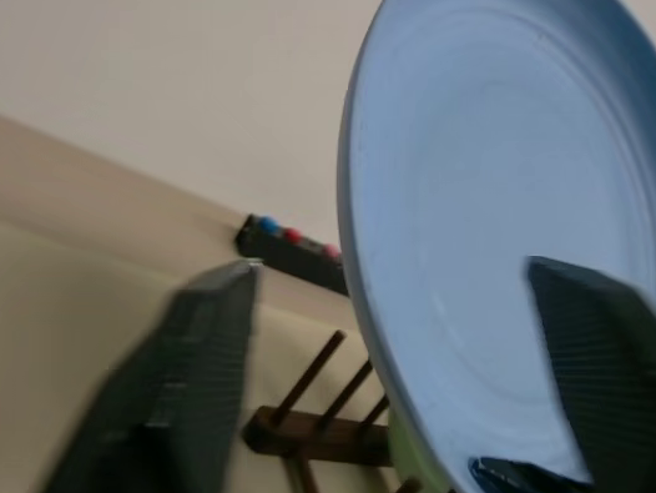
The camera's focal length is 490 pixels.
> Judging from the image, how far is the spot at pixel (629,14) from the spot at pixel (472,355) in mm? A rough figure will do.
Roughly 164 millimeters in a straight line.
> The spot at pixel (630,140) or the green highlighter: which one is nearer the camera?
The camera can't see the green highlighter from here.
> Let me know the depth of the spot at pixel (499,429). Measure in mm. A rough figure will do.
About 156 millimeters.
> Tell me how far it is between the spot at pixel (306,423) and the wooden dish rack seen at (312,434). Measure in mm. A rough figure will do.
Around 9 millimeters, point to point.
